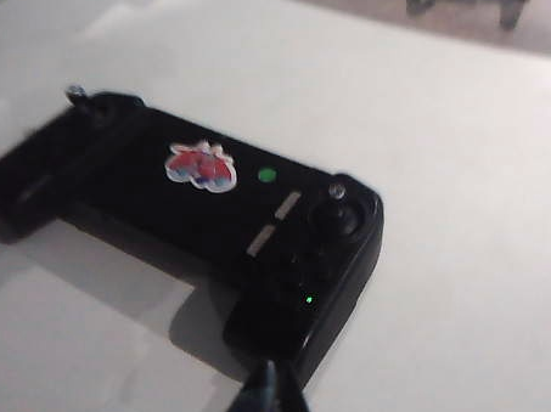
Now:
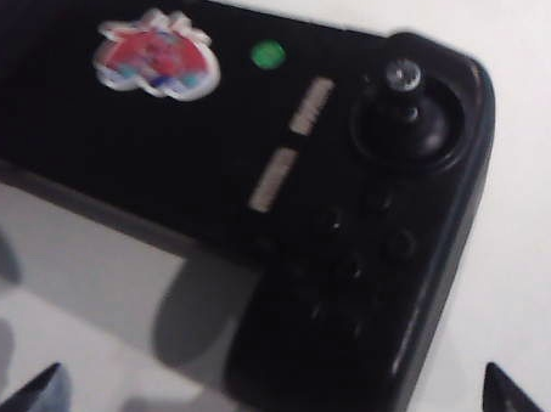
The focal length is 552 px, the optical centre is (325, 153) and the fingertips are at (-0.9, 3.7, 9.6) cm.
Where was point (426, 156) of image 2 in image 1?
[344, 234]
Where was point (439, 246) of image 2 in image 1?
[343, 276]
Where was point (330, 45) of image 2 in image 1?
[302, 175]
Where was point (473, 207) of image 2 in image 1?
[367, 265]
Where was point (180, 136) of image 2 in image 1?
[210, 211]
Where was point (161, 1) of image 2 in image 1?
[208, 136]
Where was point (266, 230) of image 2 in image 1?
[254, 263]
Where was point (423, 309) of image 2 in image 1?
[330, 307]
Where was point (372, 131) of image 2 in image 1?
[318, 220]
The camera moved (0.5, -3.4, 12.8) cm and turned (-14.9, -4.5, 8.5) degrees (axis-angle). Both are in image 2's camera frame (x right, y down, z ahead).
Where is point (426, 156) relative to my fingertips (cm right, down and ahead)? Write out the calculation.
Match in image 1: (344, 234)
Lens distortion: small
Corrected for the turn = (344, 234) rotated by (14.9, 4.5, -8.5) degrees = (389, 83)
Shift in y = 83 - 156 = -73 px
Pixels from centre = 83 - 153 = -70 px
Depth = (focal length · move down - pixels from centre · move ahead) / shift = (552 · (-3.4) - (-70) · 12.8) / (-73) = (-1876.8 - (-896)) / (-73) = -980.8 / (-73) = 13.4 cm
Right of the camera = (x - centre x) · depth / focal length = (426 - 325) · 13.4 / 552 = 2.5 cm
Down from the camera = (y - centre y) · depth / focal length = (156 - 153) · 13.4 / 552 = 0.1 cm
Offset = (right, down, depth) - fingertips = (2.5, 0.1, 13.4) - (-0.9, 3.7, 9.6) = (3.4, -3.6, 3.8) cm
Is that point where the fingertips would close? no
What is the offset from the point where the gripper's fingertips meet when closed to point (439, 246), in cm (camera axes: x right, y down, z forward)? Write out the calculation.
Match in image 1: (343, 276)
Lens distortion: small
Corrected for the turn = (343, 276) rotated by (14.9, 4.5, -8.5) degrees = (393, 124)
Shift in y = 124 - 246 = -122 px
Pixels from centre = 124 - 153 = -29 px
Depth = (focal length · move down - pixels from centre · move ahead) / shift = (552 · (-3.4) - (-29) · 12.8) / (-122) = (-1876.8 - (-371.2)) / (-122) = -1505.6 / (-122) = 12.3 cm
Right of the camera = (x - centre x) · depth / focal length = (439 - 325) · 12.3 / 552 = 2.5 cm
Down from the camera = (y - centre y) · depth / focal length = (246 - 153) · 12.3 / 552 = 2.1 cm
Offset = (right, down, depth) - fingertips = (2.5, 2.1, 12.3) - (-0.9, 3.7, 9.6) = (3.4, -1.6, 2.7) cm
Is that point where the fingertips would close? no
